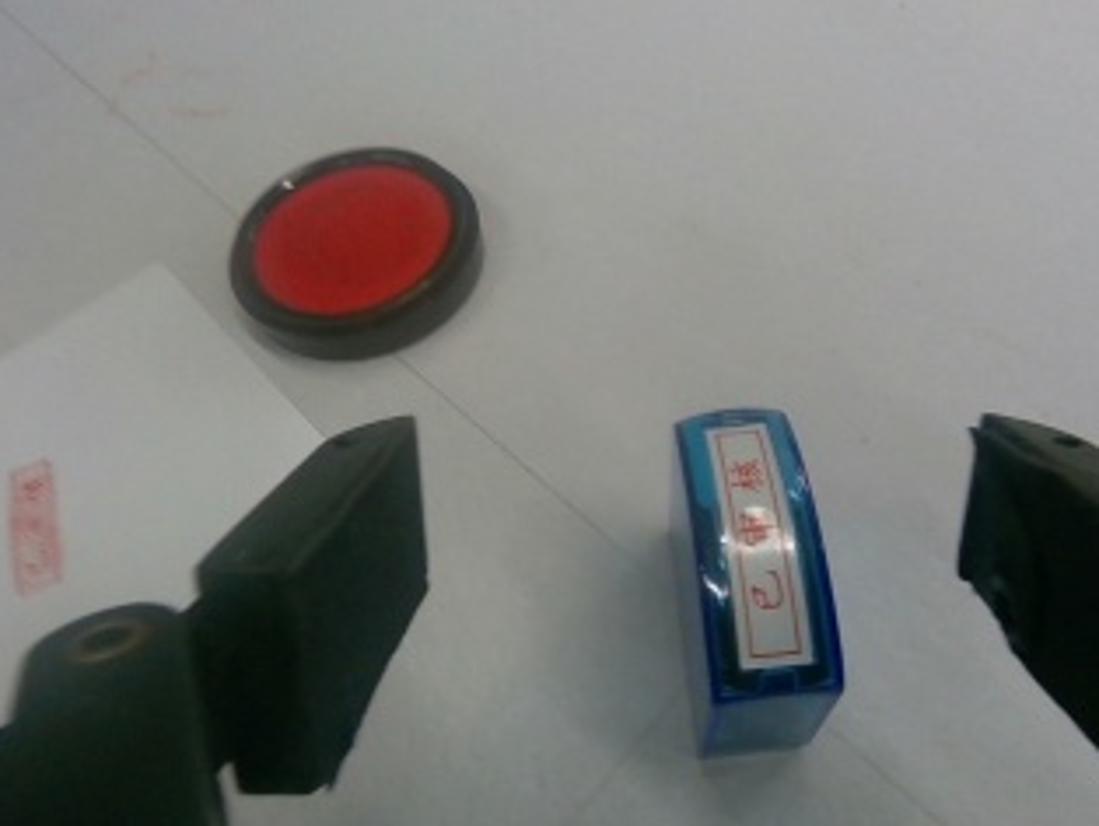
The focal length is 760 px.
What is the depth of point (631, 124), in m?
0.25
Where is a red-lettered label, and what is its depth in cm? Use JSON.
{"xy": [771, 642], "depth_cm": 10.8}
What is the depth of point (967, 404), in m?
0.19
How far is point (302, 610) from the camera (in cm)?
6.6
